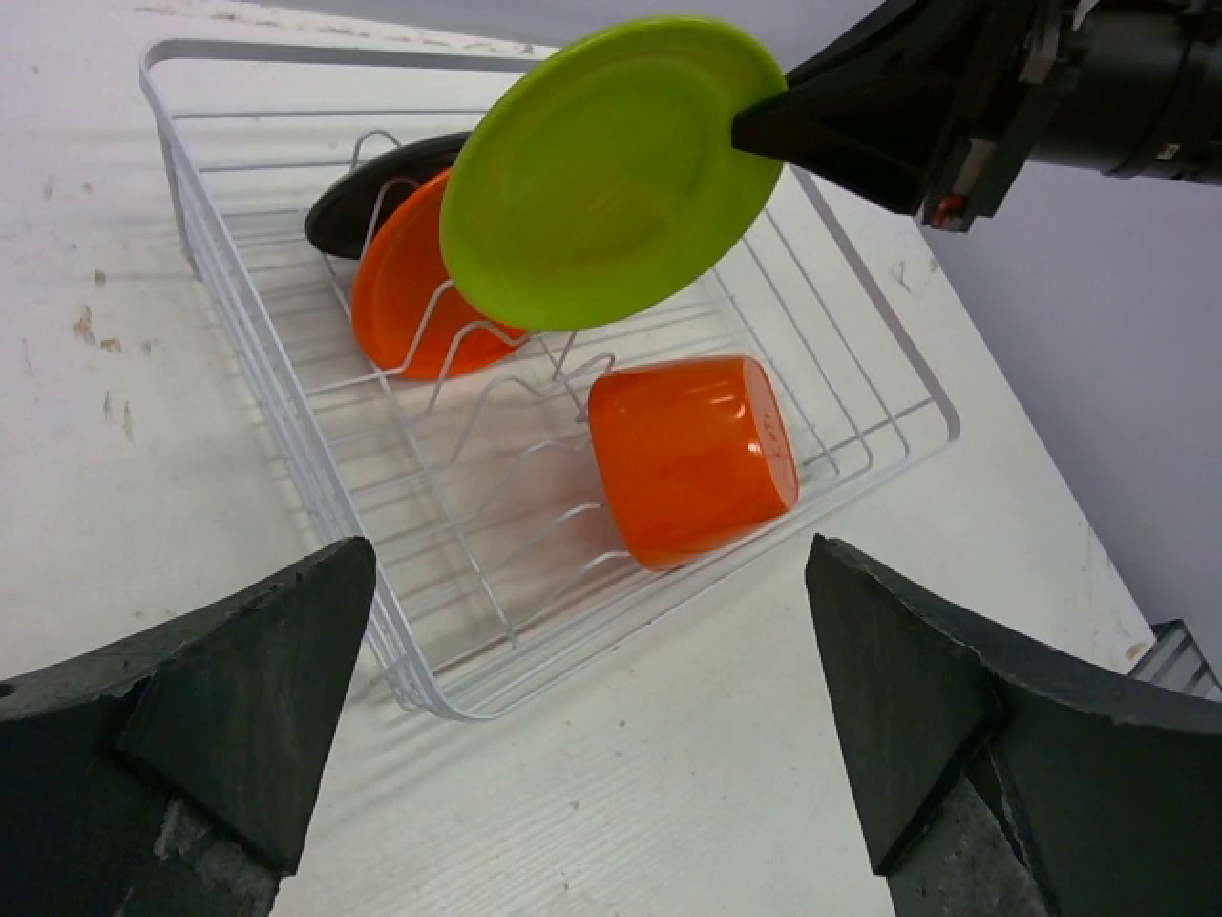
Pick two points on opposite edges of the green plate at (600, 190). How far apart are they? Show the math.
Real size ≈ 14.5 cm
Opposite edges: (455, 280), (777, 65)
Size in the image = √((777 - 455)² + (280 - 65)²) = 387 px
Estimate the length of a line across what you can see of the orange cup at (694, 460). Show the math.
Real size ≈ 9.5 cm
Opposite edges: (667, 364), (720, 548)
Size in the image = √((720 - 667)² + (548 - 364)²) = 191 px
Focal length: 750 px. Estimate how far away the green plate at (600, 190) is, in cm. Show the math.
Depth = focal length × real size / size in the image = 750 × 14.5 / 387 = 28.1 cm
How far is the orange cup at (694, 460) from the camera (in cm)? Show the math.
Depth = focal length × real size / size in the image = 750 × 9.5 / 191 = 37.3 cm
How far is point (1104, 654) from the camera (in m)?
0.688
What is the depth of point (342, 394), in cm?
40.2
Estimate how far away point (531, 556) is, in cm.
42.1
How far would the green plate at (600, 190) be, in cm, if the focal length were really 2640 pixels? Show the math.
Depth = focal length × real size / size in the image = 2640 × 14.5 / 387 = 98.9 cm
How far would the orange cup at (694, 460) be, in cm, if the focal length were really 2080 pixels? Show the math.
Depth = focal length × real size / size in the image = 2080 × 9.5 / 191 = 103.5 cm
